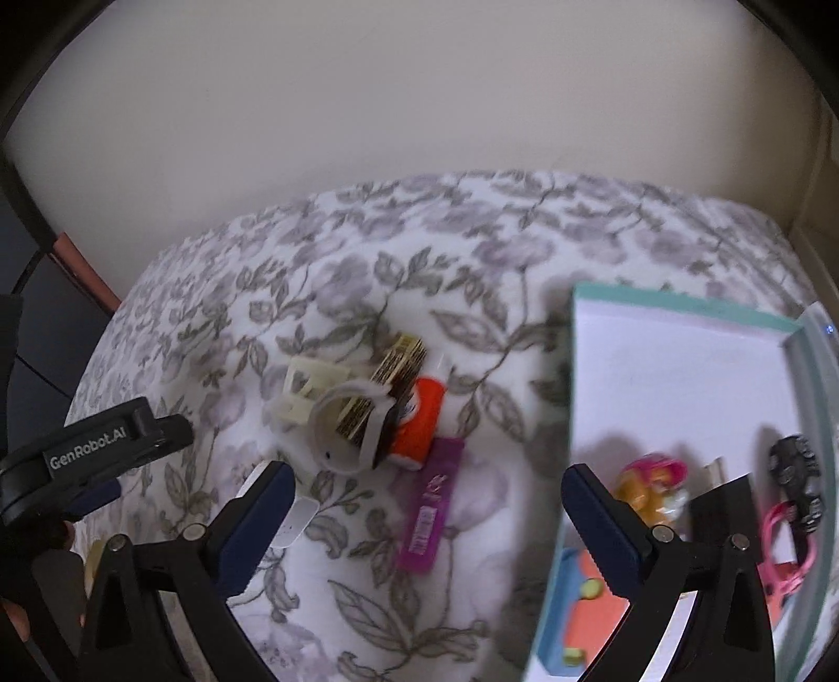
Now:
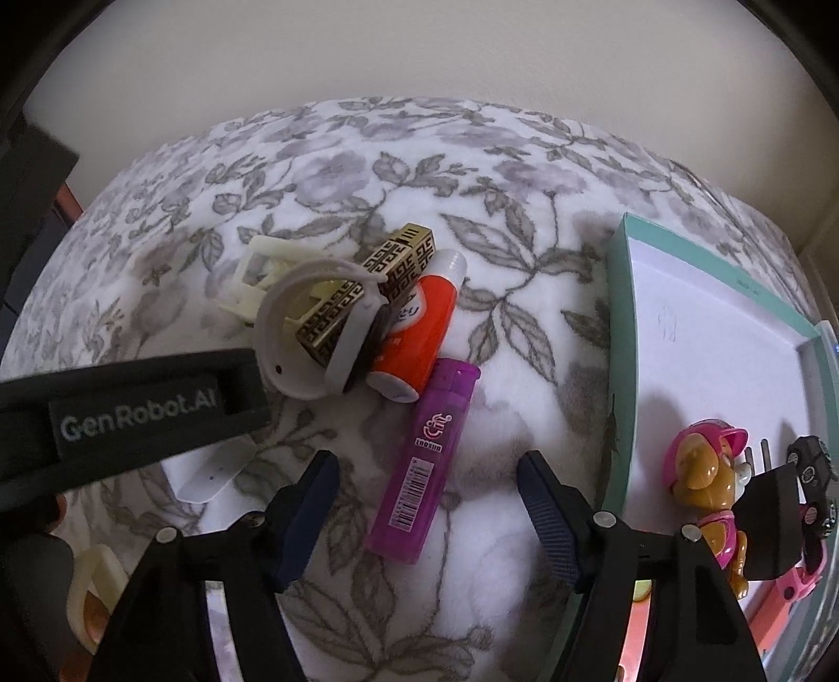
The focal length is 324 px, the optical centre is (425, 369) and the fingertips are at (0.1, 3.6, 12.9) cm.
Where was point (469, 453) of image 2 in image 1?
[461, 499]
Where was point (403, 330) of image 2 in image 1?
[406, 423]
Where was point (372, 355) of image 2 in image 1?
[388, 442]
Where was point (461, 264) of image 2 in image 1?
[446, 361]
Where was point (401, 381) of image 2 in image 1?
[408, 457]
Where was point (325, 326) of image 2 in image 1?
[356, 423]
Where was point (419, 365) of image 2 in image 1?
[420, 445]
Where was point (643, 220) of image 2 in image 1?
[598, 281]
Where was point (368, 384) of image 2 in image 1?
[389, 460]
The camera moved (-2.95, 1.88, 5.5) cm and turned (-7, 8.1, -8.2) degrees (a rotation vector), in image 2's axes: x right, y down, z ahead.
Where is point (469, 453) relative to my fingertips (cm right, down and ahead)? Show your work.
Match in image 1: (461, 499)
Lens distortion: small
Without the rotation = (461, 499) rotated by (7, -8.1, 8.2) degrees = (399, 455)
Shift in x = 399 − 469 = -70 px
Pixels from centre = 399 − 425 = -26 px
Depth = (focal length × move right − pixels from centre × move ahead) / shift = (324 × (-2.95) − (-26) × 5.5) / (-70) = (-955.8 − (-143)) / (-70) = -812.8 / (-70) = 11.6 cm
Right of the camera = (x − centre x) × depth / focal length = (469 − 425) × 11.6 / 324 = 1.6 cm
Down from the camera = (y − centre y) × depth / focal length = (453 − 369) × 11.6 / 324 = 3.0 cm
From the fingertips = (right, down, depth) − fingertips = (1.6, 3.0, 11.6) − (0.1, 3.6, 12.9) = (1.5, -0.6, -1.3) cm
Is that point where the fingertips would close? yes
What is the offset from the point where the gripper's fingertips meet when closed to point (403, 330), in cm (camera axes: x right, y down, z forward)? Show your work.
Match in image 1: (406, 423)
Lens distortion: small
Without the rotation = (406, 423) rotated by (7, -8.1, 8.2) degrees = (355, 377)
Shift in x = 355 − 403 = -48 px
Pixels from centre = 355 − 425 = -70 px
Depth = (focal length × move right − pixels from centre × move ahead) / shift = (324 × (-2.95) − (-70) × 5.5) / (-48) = (-955.8 − (-385)) / (-48) = -570.8 / (-48) = 11.9 cm
Right of the camera = (x − centre x) × depth / focal length = (403 − 425) × 11.9 / 324 = -0.8 cm
Down from the camera = (y − centre y) × depth / focal length = (330 − 369) × 11.9 / 324 = -1.4 cm
From the fingertips = (right, down, depth) − fingertips = (-0.8, -1.4, 11.9) − (0.1, 3.6, 12.9) = (-0.9, -5.0, -1.0) cm
Is that point where the fingertips would close? no
